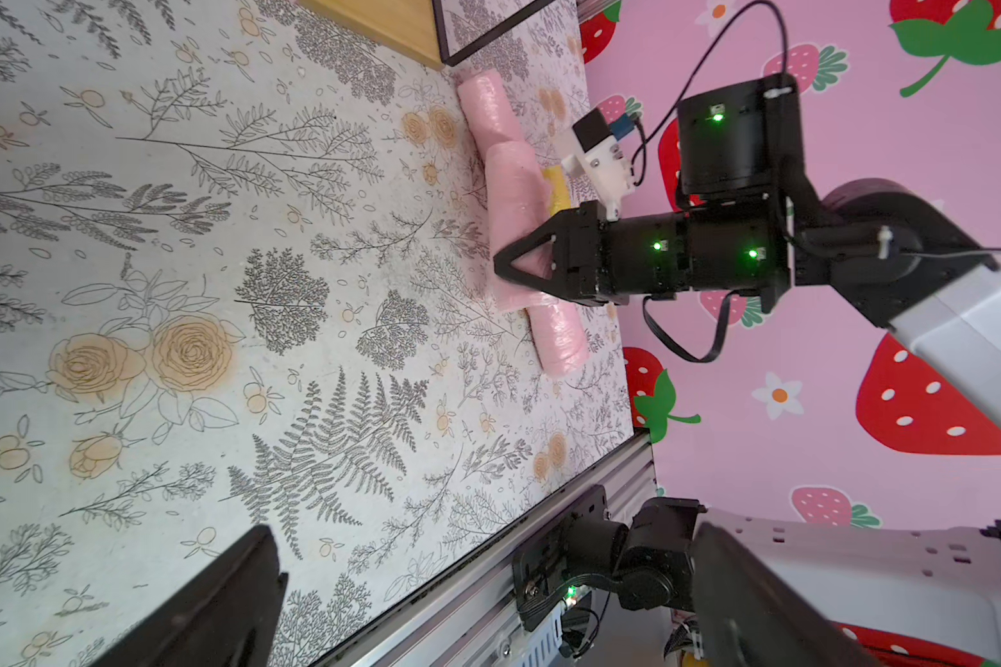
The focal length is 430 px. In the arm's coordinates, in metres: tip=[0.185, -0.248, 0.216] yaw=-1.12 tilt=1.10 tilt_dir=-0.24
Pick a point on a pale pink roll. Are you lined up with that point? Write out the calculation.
Pale pink roll: pixel (494, 126)
Going straight down, the gripper lands at: (178, 481)
Error right in the image ≈ 0.200 m
Error up in the image ≈ 0.292 m
Image right, in the arm's axes = (cos(yaw), sin(yaw)) = (cos(-1.12), sin(-1.12)) = (0.436, -0.900)
Image up, in the arm's axes = (-sin(yaw), cos(yaw)) = (0.900, 0.436)
Move = error right × image right + error up × image up = 0.200 × (0.436, -0.900) + 0.292 × (0.900, 0.436) = (0.350, -0.053) m
Target = tip + move = (0.185, -0.248) + (0.350, -0.053) = (0.535, -0.301) m
Length of the move = √(0.350² + (-0.053)²) = 0.354 m
Lined up (within 0.02 m)? 0.354 ≥ 0.02, so no
